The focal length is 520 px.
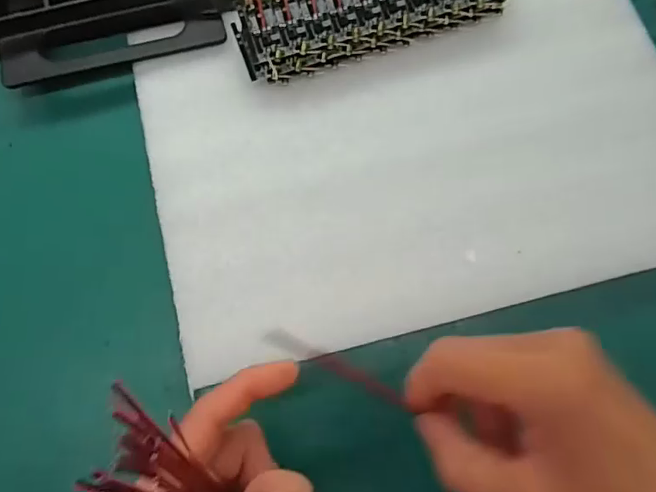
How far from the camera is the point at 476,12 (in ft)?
1.031

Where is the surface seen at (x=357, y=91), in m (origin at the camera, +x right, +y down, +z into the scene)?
(0.017, -0.094, 0.310)

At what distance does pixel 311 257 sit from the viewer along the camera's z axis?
28.6 centimetres

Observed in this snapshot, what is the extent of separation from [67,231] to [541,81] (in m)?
0.319

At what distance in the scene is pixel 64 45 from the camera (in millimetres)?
308

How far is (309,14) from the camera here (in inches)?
11.88

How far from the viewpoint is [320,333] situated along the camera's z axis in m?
0.280

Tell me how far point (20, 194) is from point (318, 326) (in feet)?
0.678

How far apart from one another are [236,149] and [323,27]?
3.52 inches

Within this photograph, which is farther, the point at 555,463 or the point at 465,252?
the point at 465,252

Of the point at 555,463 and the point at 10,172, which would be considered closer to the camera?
the point at 555,463

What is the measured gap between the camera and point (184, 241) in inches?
11.12

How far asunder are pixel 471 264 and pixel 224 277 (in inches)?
5.26

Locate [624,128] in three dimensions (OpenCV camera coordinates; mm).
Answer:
(173, -70, 311)

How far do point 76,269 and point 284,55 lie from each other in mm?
206

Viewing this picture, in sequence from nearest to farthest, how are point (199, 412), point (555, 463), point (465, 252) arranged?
point (555, 463) < point (199, 412) < point (465, 252)

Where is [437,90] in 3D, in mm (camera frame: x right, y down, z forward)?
(65, -94, 311)

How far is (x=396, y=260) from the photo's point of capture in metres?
0.288

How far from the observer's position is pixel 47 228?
0.339m

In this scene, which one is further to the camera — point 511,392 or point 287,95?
point 287,95

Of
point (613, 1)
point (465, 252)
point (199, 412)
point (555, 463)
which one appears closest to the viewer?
point (555, 463)

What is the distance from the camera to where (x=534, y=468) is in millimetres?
176

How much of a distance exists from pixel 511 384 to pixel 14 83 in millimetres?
310
